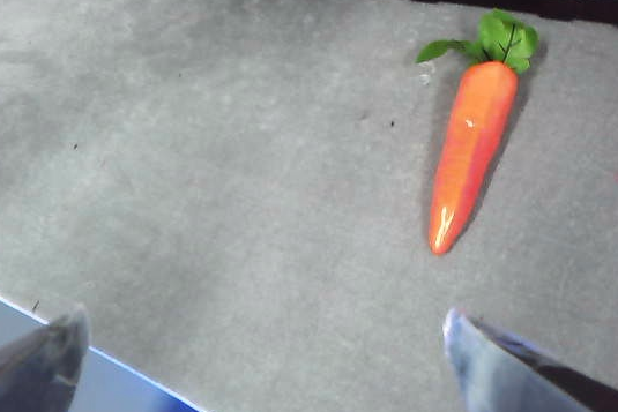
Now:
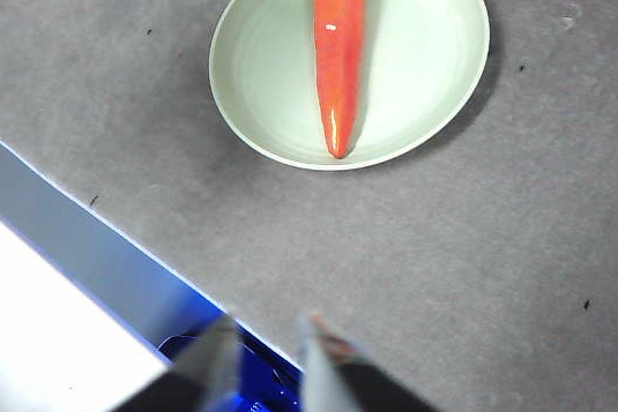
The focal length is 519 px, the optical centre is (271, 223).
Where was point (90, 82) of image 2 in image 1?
[27, 199]
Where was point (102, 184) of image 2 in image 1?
[42, 288]
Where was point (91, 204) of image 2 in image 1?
[34, 310]
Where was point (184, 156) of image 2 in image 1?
[115, 250]
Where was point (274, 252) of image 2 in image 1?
[203, 323]
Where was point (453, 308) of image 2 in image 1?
[365, 345]
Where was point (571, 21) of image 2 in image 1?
[426, 78]
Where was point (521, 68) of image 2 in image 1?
[391, 124]
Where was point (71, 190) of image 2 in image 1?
[15, 300]
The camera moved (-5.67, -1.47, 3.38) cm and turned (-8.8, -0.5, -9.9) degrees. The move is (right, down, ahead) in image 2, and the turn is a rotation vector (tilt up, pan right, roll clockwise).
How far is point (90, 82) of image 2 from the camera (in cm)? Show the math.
Match in image 1: (27, 199)
Lens distortion: small
Corrected for the turn = (27, 199) rotated by (8.8, 0.5, 9.9) degrees = (41, 76)
Shift in x = 41 - 90 = -49 px
Pixels from centre = 41 - 271 = -230 px
Depth = (focal length * move right - pixels from centre * move ahead) / shift = (519 * (-5.67) - (-230) * 3.38) / (-49) = (-2942.73 - (-777.4)) / (-49) = -2165.33 / (-49) = 44.2 cm
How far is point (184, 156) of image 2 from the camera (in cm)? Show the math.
Match in image 1: (115, 250)
Lens distortion: small
Corrected for the turn = (115, 250) rotated by (8.8, 0.5, 9.9) degrees = (123, 143)
Shift in x = 123 - 184 = -61 px
Pixels from centre = 123 - 271 = -148 px
Depth = (focal length * move right - pixels from centre * move ahead) / shift = (519 * (-5.67) - (-148) * 3.38) / (-61) = (-2942.73 - (-500.24)) / (-61) = -2442.49 / (-61) = 40.0 cm
